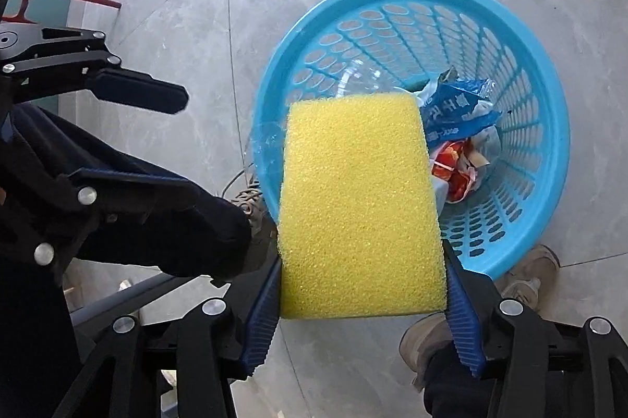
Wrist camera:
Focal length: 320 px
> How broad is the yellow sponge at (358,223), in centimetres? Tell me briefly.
Width-wise, the yellow sponge at (358,223) comes in at 5.3cm.
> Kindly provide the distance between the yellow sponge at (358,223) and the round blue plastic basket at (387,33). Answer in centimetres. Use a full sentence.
The estimated distance from the round blue plastic basket at (387,33) to the yellow sponge at (358,223) is 25.1cm.
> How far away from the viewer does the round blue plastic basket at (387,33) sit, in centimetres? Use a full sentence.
The round blue plastic basket at (387,33) sits 30.0cm from the camera.
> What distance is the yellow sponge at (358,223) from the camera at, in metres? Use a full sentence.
From the lens, the yellow sponge at (358,223) is about 0.103m away.
